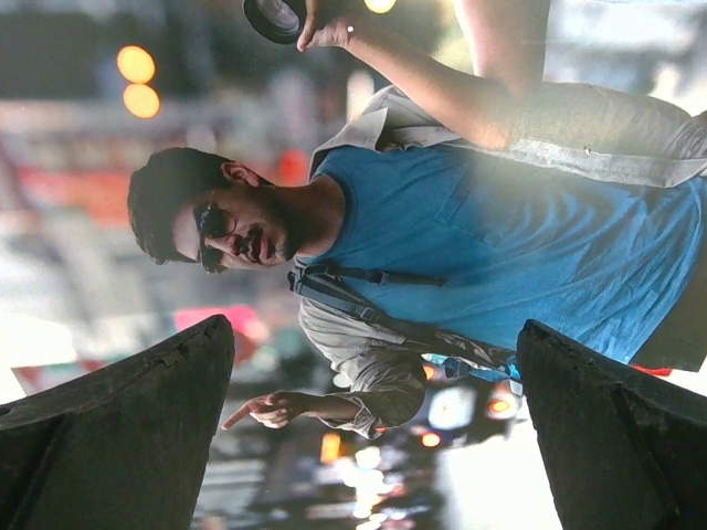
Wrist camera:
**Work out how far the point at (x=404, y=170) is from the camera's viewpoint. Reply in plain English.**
Around 14.0 cm.

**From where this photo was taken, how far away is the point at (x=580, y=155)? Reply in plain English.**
It's 14.0 cm away.

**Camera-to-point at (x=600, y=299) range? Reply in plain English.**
Close to 17.0 cm.

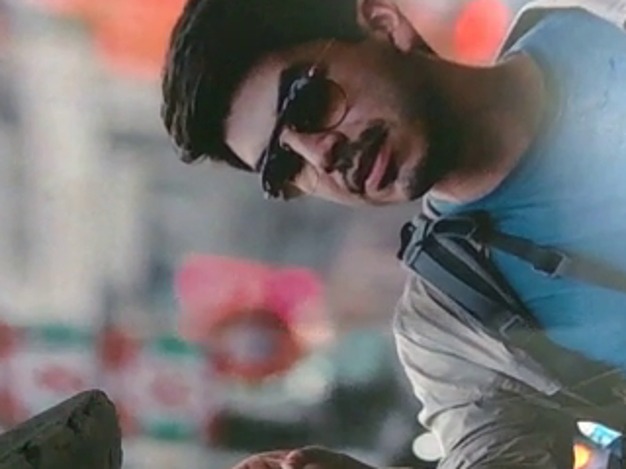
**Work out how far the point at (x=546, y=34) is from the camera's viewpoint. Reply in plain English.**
Around 13.8 cm.

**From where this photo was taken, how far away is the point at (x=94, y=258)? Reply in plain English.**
It's 15.8 cm away.

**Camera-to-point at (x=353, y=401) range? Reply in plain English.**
Close to 17.2 cm.

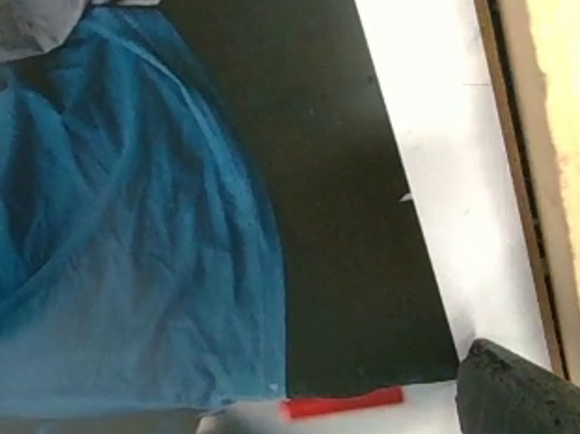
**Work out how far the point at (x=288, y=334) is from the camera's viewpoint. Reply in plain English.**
Around 15.3 cm.

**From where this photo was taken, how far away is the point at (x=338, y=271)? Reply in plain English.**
It's 14.5 cm away.

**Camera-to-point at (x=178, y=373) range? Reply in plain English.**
Close to 15.7 cm.

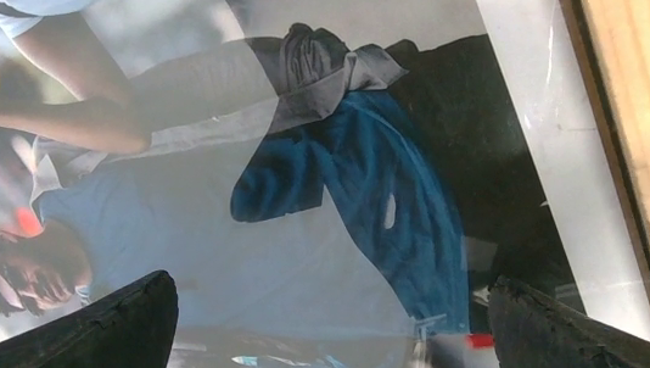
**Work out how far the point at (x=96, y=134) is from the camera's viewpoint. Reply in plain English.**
Around 16.2 cm.

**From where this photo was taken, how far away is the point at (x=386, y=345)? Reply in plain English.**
It's 16.8 cm away.

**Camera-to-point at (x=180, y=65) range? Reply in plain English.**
Close to 14.6 cm.

